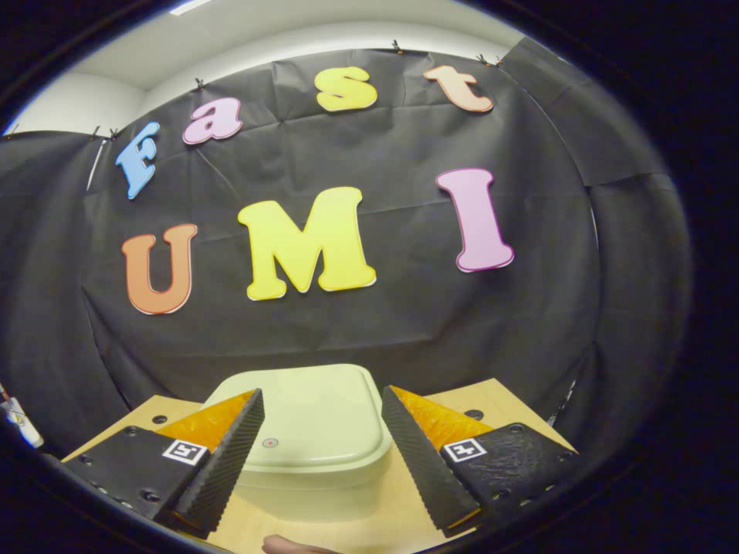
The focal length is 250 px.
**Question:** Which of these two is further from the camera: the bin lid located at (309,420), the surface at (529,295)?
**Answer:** surface at (529,295)

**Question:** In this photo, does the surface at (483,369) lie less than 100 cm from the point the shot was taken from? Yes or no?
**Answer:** yes

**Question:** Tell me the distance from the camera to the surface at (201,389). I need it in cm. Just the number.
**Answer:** 56.3

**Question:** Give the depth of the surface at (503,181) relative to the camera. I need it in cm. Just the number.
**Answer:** 56.4

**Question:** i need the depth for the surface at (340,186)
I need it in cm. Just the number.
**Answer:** 61.4

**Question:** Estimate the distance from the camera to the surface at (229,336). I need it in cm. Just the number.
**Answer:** 58.8

